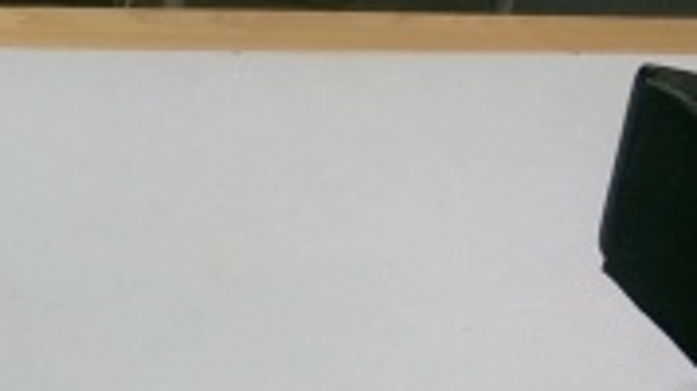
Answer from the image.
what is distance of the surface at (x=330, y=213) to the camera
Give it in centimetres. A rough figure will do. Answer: It's 37 centimetres away.
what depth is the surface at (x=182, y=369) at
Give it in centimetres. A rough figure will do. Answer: It's about 28 centimetres away.
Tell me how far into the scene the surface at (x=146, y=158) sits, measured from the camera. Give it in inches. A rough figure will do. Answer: About 15 inches.
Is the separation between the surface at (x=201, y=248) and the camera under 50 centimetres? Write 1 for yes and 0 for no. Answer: 1
